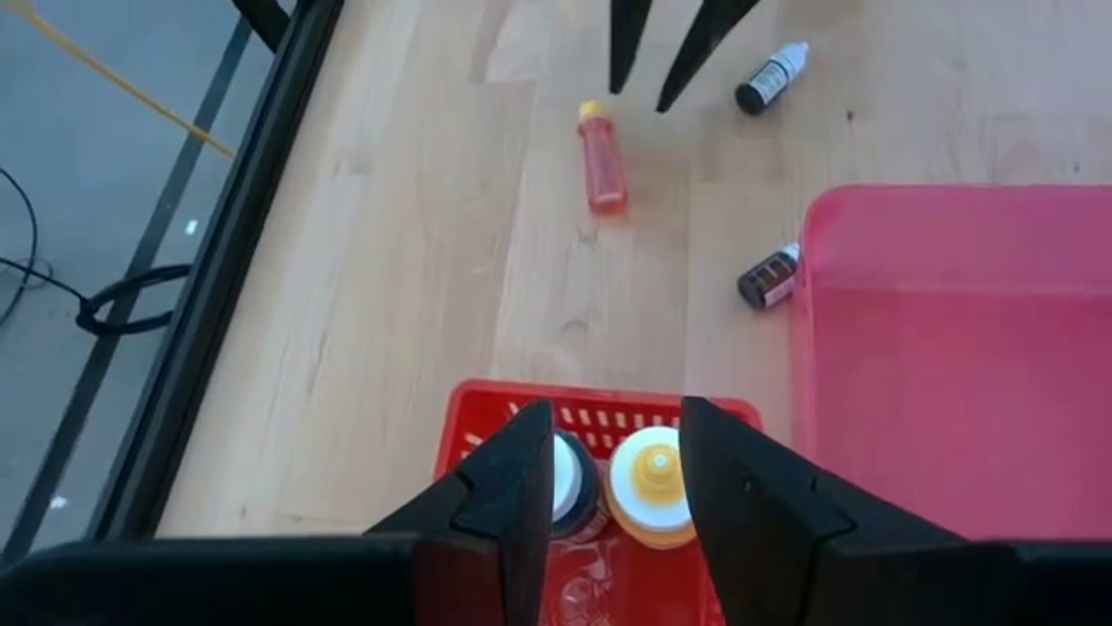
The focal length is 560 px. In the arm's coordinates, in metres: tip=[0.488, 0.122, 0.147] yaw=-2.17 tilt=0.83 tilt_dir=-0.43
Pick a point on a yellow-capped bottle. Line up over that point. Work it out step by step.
Yellow-capped bottle: pixel (650, 486)
Spot straight below the gripper: (630, 463)
Error right in the image ≈ 0.004 m
Error up in the image ≈ -0.006 m
Image right, in the arm's axes = (cos(yaw), sin(yaw)) = (cos(-2.17), sin(-2.17)) = (-0.564, -0.826)
Image up, in the arm's axes = (-sin(yaw), cos(yaw)) = (0.826, -0.564)
Move = error right × image right + error up × image up = 0.004 × (-0.564, -0.826) + (-0.006) × (0.826, -0.564) = (-0.007, 0.000) m
Target = tip + move = (0.488, 0.122) + (-0.007, 0.000) = (0.481, 0.122) m
Distance to move = √((-0.007)² + 0.000²) = 0.007 m
Lined up before moving (within 0.02 m)? 0.007 < 0.02, so yes
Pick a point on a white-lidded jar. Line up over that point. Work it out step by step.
White-lidded jar: pixel (569, 482)
Spot straight below the gripper: (630, 463)
Error right in the image ≈ -0.018 m
Error up in the image ≈ -0.004 m
Image right, in the arm's axes = (cos(yaw), sin(yaw)) = (cos(-2.17), sin(-2.17)) = (-0.564, -0.826)
Image up, in the arm's axes = (-sin(yaw), cos(yaw)) = (0.826, -0.564)
Move = error right × image right + error up × image up = -0.018 × (-0.564, -0.826) + (-0.004) × (0.826, -0.564) = (0.007, 0.017) m
Target = tip + move = (0.488, 0.122) + (0.007, 0.017) = (0.495, 0.139) m
Distance to move = √(0.007² + 0.017²) = 0.018 m
Lined up before moving (within 0.02 m)? 0.018 < 0.02, so yes
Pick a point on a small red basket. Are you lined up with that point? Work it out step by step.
Small red basket: pixel (602, 414)
Spot straight below the gripper: (630, 463)
Error right in the image ≈ -0.013 m
Error up in the image ≈ 0.028 m
Image right, in the arm's axes = (cos(yaw), sin(yaw)) = (cos(-2.17), sin(-2.17)) = (-0.564, -0.826)
Image up, in the arm's axes = (-sin(yaw), cos(yaw)) = (0.826, -0.564)
Move = error right × image right + error up × image up = -0.013 × (-0.564, -0.826) + 0.028 × (0.826, -0.564) = (0.030, -0.005) m
Target = tip + move = (0.488, 0.122) + (0.030, -0.005) = (0.518, 0.117) m
Distance to move = √(0.030² + (-0.005)²) = 0.030 m
Lined up (within 0.02 m)? 0.030 ≥ 0.02, so no
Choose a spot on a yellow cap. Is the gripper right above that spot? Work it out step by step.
Yellow cap: pixel (596, 110)
Spot straight below the gripper: (630, 463)
Error right in the image ≈ -0.013 m
Error up in the image ≈ 0.210 m
Image right, in the arm's axes = (cos(yaw), sin(yaw)) = (cos(-2.17), sin(-2.17)) = (-0.564, -0.826)
Image up, in the arm's axes = (-sin(yaw), cos(yaw)) = (0.826, -0.564)
Move = error right × image right + error up × image up = -0.013 × (-0.564, -0.826) + 0.210 × (0.826, -0.564) = (0.181, -0.108) m
Target = tip + move = (0.488, 0.122) + (0.181, -0.108) = (0.669, 0.014) m
Distance to move = √(0.181² + (-0.108)²) = 0.211 m
Lined up (within 0.02 m)? 0.211 ≥ 0.02, so no
